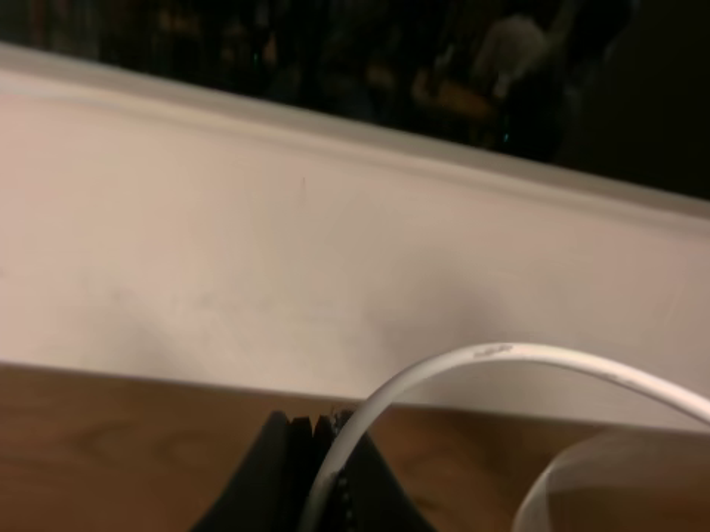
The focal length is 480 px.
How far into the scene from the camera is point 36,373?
1.876ft

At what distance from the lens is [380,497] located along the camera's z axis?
0.06 m

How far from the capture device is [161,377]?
0.62 m

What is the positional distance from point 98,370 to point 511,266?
1.781 feet

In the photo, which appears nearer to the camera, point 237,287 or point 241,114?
point 241,114

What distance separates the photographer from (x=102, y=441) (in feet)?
1.74

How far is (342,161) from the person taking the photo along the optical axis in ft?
1.62

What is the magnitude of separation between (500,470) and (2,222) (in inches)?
27.37

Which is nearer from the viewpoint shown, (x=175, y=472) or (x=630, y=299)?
(x=175, y=472)

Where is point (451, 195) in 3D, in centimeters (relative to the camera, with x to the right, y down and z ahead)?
(10.5, -7.7, 54.0)

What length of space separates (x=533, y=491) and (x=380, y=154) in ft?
1.63

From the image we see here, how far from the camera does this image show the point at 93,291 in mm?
531

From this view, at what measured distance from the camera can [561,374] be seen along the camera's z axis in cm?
74.6

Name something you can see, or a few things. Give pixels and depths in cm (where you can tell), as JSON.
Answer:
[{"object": "white wall", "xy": [207, 251], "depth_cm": 52.7}, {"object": "cable", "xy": [487, 359]}]

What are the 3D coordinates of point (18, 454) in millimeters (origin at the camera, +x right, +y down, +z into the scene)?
(-366, 205, 488)

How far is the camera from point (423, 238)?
0.56m

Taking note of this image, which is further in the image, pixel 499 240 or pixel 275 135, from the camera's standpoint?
pixel 499 240

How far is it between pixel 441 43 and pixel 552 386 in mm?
528
